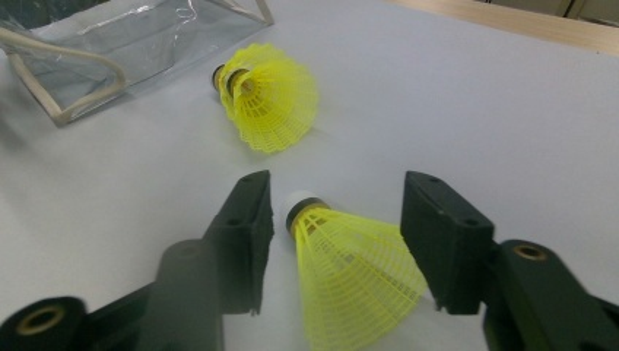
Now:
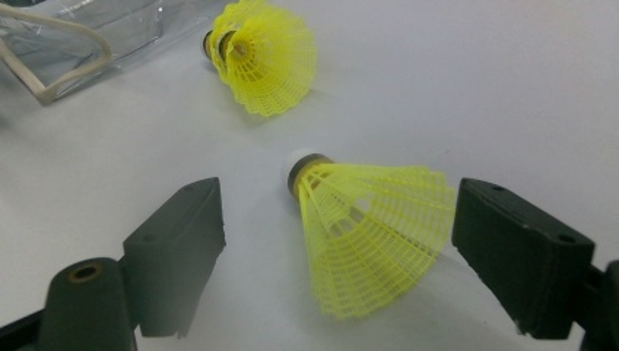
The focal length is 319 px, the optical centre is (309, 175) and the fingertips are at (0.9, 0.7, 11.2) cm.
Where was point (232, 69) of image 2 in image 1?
[239, 105]
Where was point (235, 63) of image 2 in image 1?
[242, 99]
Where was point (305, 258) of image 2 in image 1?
[298, 296]
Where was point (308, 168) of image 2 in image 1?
[305, 212]
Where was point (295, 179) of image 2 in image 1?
[293, 220]
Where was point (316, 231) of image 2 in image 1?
[310, 271]
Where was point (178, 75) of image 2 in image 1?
[188, 104]
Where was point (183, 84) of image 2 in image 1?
[191, 113]
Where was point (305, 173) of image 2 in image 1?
[302, 216]
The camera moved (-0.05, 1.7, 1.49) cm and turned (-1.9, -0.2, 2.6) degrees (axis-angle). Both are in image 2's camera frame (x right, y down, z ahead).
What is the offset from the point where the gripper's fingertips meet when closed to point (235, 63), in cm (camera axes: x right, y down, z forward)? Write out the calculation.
In image 1: (242, 99)
Lens distortion: small
Corrected for the turn = (242, 99) rotated by (1.9, 0.2, -2.6) degrees = (239, 91)
Parallax in y = 91 − 63 = 28 px
Pixels from centre = 91 − 175 = -84 px
Depth = (focal length × move down − pixels from centre × move ahead) ÷ parallax = (319 × 1.7 − (-84) × 1.49) ÷ 28 = (542.3 − (-125.16)) ÷ 28 = 667.46 ÷ 28 = 23.8 cm
Right of the camera = (x − centre x) × depth ÷ focal length = (235 − 309) × 23.8 ÷ 319 = -5.5 cm
Down from the camera = (y − centre y) × depth ÷ focal length = (63 − 175) × 23.8 ÷ 319 = -8.4 cm
Offset = (right, down, depth) − fingertips = (-5.5, -8.4, 23.8) − (0.9, 0.7, 11.2) = (-6.4, -9.1, 12.6) cm
Between the fingers? no
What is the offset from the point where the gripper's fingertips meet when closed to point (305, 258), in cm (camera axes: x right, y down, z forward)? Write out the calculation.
In image 1: (298, 296)
Lens distortion: small
Corrected for the turn = (298, 296) rotated by (1.9, 0.2, -2.6) degrees = (304, 284)
Parallax in y = 284 − 258 = 26 px
Pixels from centre = 284 − 175 = 109 px
Depth = (focal length × move down − pixels from centre × move ahead) ÷ parallax = (319 × 1.7 − 109 × 1.49) ÷ 26 = (542.3 − 162.41) ÷ 26 = 379.89 ÷ 26 = 14.6 cm
Right of the camera = (x − centre x) × depth ÷ focal length = (305 − 309) × 14.6 ÷ 319 = -0.2 cm
Down from the camera = (y − centre y) × depth ÷ focal length = (258 − 175) × 14.6 ÷ 319 = 3.8 cm
Offset = (right, down, depth) − fingertips = (-0.2, 3.8, 14.6) − (0.9, 0.7, 11.2) = (-1.1, 3.1, 3.4) cm
Between the fingers? no
